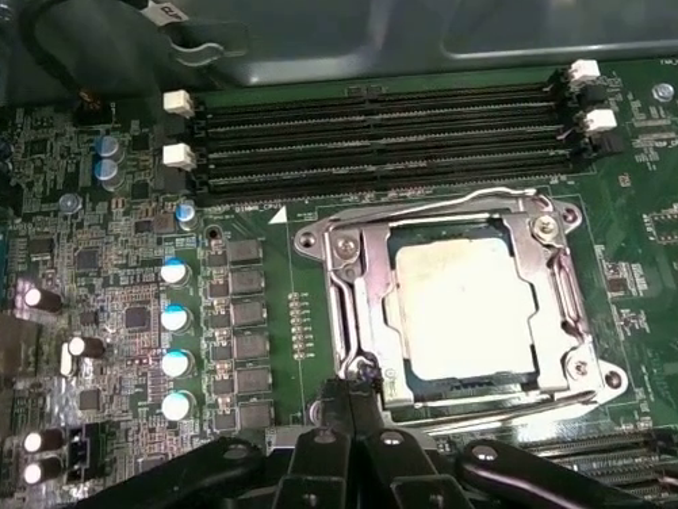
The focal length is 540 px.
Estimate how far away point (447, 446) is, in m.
0.165
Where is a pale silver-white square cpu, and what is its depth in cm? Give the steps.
Position in the image: (467, 306)
Opposite edges: (387, 316), (534, 300)
Size in pixels = sqrt((534 - 387)^2 + (316 - 300)^2) = 148 px
Actual size ≈ 4.9 cm
Distance from the camera = focal length * actual size / size in pixels = 540 * 4.9 / 148 = 17.9 cm
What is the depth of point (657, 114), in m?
0.210
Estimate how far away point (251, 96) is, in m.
0.207
